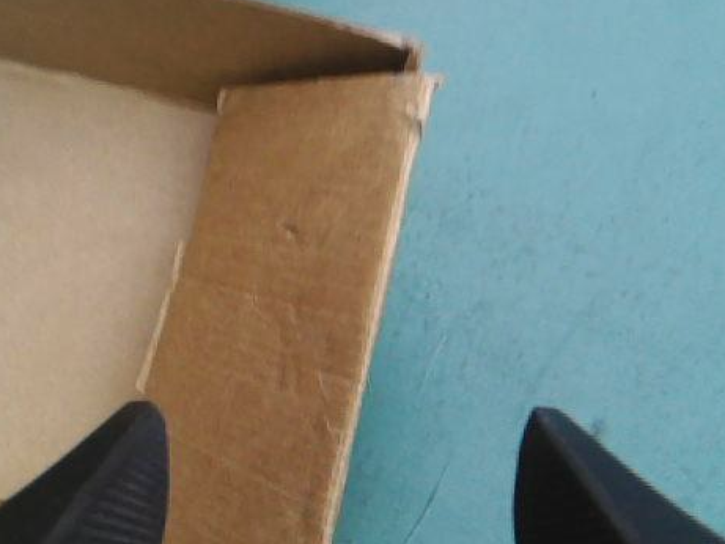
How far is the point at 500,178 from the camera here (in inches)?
12.97

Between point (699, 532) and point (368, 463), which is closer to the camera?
point (699, 532)

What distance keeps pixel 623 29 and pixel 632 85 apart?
0.03 meters

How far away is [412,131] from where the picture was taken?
0.677 feet

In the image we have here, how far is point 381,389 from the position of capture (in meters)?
0.32

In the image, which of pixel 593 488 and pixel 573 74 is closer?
pixel 593 488

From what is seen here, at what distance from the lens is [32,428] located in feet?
1.00

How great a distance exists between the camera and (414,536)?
314 millimetres

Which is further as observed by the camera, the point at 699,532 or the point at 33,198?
the point at 33,198

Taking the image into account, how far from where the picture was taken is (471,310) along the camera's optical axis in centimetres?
32.4

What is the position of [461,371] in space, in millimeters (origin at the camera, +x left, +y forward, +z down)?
(-40, 321, 41)

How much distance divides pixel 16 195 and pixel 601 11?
258mm

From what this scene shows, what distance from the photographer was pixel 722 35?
1.121ft

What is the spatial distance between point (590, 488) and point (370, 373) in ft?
0.74

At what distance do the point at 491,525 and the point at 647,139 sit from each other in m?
0.17

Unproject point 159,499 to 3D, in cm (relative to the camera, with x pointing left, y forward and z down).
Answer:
(3.0, 11.6, 3.4)

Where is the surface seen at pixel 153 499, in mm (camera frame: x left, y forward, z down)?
(30, 112, 33)

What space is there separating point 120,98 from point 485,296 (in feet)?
0.56

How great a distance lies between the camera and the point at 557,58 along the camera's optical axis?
33.6 centimetres

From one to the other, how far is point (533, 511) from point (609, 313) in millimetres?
228

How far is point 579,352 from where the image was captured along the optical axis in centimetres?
32.5
